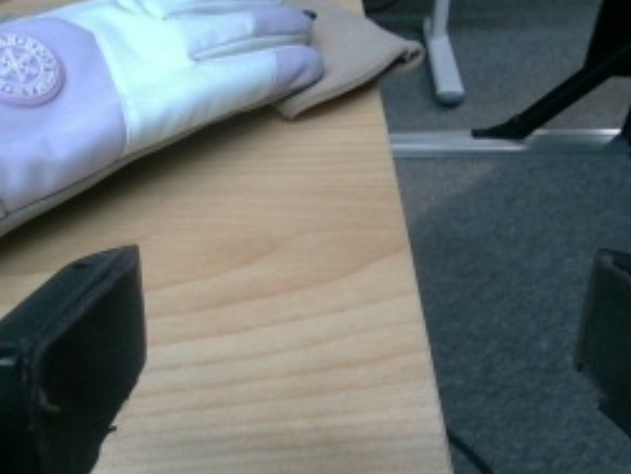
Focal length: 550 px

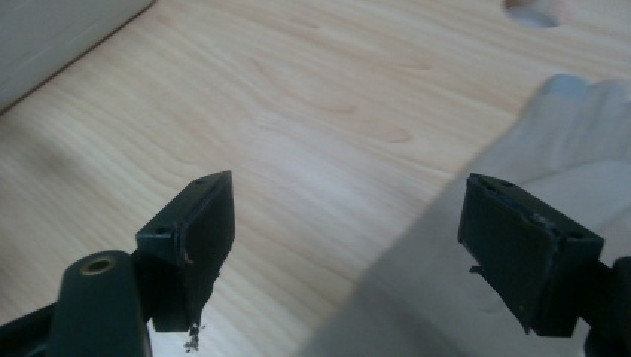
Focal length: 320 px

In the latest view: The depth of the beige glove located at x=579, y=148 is 175 millimetres.
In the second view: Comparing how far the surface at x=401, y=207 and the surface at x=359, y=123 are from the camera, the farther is the surface at x=359, y=123.
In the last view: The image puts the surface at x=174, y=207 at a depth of 76 millimetres.
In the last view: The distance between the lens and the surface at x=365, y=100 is 225 millimetres.
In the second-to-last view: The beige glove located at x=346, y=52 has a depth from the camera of 261 millimetres.
